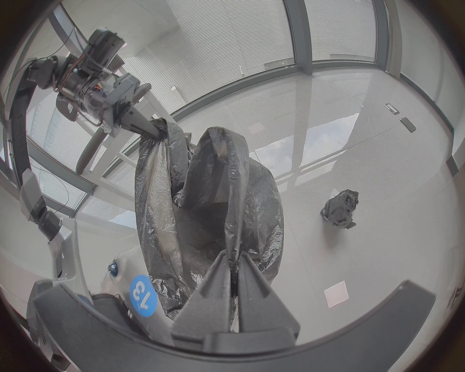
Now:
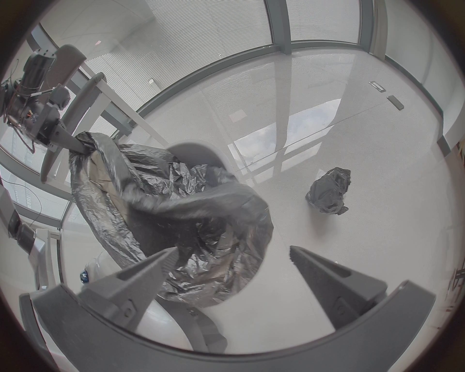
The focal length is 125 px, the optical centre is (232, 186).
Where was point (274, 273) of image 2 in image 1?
[288, 278]
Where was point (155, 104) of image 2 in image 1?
[181, 115]
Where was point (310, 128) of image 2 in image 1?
[327, 150]
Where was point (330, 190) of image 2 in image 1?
[341, 208]
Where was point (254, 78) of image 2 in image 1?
[277, 98]
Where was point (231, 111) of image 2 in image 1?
[256, 129]
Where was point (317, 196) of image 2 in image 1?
[330, 211]
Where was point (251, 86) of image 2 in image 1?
[274, 106]
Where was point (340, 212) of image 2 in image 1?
[349, 226]
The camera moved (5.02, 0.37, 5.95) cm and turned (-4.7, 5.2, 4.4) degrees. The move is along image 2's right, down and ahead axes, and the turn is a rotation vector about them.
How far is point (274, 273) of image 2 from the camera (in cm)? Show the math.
Match in image 1: (288, 278)
Lens distortion: too large to triangulate
Depth ≈ 29.2 cm
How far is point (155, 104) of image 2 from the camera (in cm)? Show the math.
Match in image 1: (181, 115)
Lens distortion: too large to triangulate
Depth ≈ 78.1 cm
